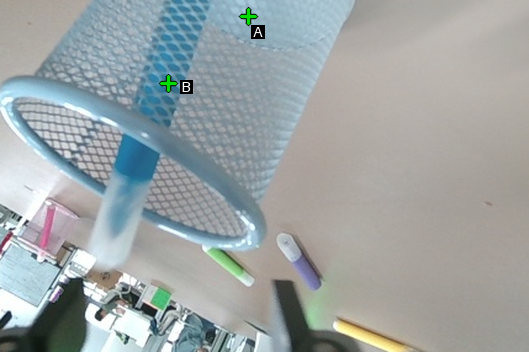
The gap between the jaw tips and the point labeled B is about 8.1 cm.
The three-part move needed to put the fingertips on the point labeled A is 2.1 cm to the right, 9.4 cm up and 1.7 cm back.
